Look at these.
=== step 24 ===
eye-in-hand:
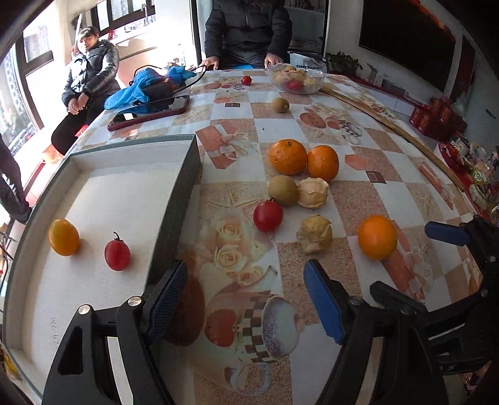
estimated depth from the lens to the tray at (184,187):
16 cm
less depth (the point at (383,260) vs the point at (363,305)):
the point at (363,305)
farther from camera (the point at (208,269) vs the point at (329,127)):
the point at (329,127)
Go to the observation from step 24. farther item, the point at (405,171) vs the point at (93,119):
the point at (93,119)
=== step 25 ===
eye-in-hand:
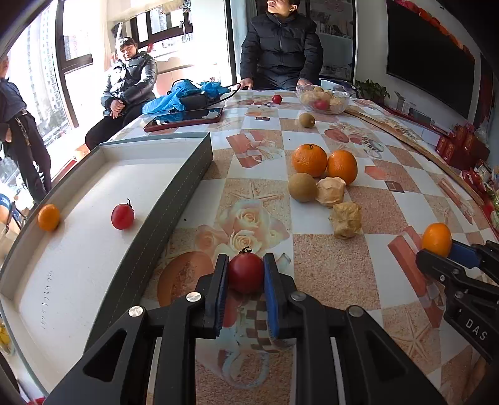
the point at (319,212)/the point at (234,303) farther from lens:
the point at (319,212)
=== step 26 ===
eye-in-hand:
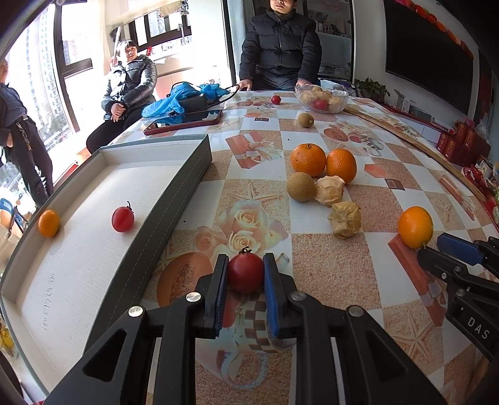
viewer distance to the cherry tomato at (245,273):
11 cm
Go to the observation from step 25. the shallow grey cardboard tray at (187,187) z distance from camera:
17 cm
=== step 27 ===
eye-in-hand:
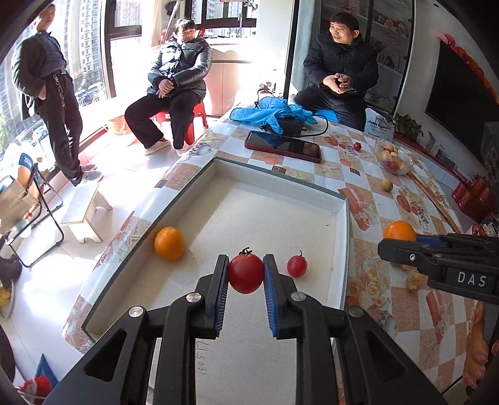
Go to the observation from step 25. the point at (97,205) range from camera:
18 cm
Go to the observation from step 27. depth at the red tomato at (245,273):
11 cm
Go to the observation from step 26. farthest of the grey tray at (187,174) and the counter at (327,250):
the grey tray
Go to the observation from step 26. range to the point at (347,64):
123 cm
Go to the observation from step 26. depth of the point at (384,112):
38 cm
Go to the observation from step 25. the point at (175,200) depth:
15 cm
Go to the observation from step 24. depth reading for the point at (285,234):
15 cm
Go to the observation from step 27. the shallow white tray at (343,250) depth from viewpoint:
20 cm
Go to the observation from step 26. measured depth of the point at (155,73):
109 cm
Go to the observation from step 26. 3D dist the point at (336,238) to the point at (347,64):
203 cm
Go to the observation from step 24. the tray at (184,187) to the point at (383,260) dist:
18 cm
